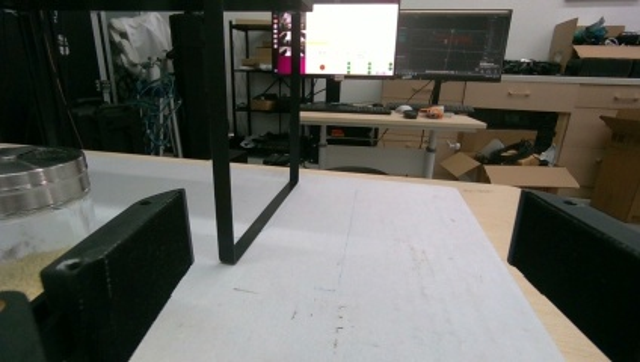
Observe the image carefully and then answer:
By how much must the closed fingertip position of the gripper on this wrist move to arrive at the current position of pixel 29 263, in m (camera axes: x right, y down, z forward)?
(-0.115, 0.024, 0.007)

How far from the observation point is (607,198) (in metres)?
2.047

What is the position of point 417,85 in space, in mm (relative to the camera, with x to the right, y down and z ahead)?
(703, -684, 2356)

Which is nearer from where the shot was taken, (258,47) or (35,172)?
(35,172)

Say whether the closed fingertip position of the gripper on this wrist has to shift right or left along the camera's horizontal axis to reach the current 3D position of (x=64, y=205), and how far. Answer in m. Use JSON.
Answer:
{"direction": "left", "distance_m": 0.107}

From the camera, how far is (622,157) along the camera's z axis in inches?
76.64

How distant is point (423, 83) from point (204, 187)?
2247 mm

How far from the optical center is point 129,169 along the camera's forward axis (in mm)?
455

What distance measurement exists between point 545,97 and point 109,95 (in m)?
2.965

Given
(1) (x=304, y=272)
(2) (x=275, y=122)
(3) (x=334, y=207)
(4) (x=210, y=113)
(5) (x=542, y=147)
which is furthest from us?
(2) (x=275, y=122)

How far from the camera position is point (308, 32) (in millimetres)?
1568

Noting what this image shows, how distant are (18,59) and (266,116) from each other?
6.557 feet

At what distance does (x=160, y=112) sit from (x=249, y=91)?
1.269 meters

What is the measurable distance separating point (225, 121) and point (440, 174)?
2296mm

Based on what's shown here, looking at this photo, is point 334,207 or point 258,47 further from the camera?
point 258,47

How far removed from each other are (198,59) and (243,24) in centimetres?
78.9

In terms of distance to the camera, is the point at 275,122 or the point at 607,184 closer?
the point at 607,184

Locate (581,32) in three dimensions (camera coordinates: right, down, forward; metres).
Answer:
(1.806, -1.019, 2.243)

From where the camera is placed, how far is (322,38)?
1567mm

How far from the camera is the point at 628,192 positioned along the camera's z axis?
6.160 feet

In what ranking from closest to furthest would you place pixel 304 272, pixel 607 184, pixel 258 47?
pixel 304 272, pixel 607 184, pixel 258 47

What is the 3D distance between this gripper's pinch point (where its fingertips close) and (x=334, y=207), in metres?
0.240

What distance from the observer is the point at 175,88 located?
238.4cm

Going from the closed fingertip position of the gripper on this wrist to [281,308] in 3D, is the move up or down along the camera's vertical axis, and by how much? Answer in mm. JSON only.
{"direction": "down", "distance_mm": 71}

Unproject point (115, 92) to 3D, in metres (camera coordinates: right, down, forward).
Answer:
(-1.460, -0.625, 2.329)

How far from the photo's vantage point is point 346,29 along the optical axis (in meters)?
1.540

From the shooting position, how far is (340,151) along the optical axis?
5.950ft
